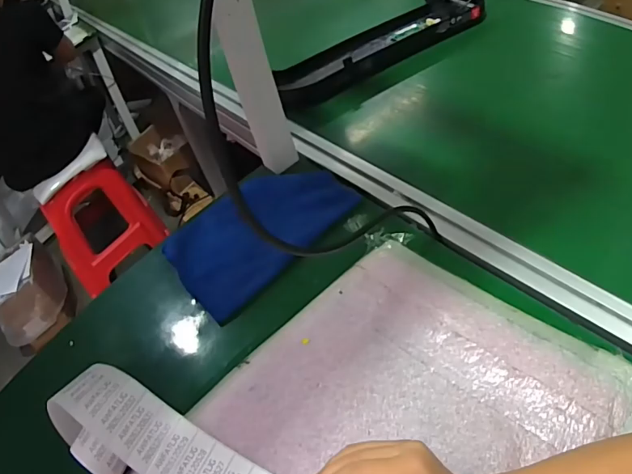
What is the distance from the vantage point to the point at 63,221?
5.556 ft

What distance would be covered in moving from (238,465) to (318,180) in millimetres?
372

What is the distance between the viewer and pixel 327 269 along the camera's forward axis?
557 mm

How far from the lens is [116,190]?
5.935 feet

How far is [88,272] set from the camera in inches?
71.55

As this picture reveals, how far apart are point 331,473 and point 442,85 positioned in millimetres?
699

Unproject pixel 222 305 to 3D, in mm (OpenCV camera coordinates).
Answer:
(-112, 77, 575)

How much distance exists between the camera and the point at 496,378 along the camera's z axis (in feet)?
1.33

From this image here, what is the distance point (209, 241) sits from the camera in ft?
2.10

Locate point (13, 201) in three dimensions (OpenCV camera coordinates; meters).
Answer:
(-1.830, -0.193, 2.560)

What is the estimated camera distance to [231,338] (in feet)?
1.77

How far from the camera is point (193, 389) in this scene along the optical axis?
1.661 ft

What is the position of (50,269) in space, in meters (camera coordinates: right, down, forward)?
(-1.147, 0.130, 1.901)

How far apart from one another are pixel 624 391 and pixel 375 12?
1.68 m

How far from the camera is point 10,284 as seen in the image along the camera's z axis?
1.67 m

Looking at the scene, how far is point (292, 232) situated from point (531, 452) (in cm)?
35.4
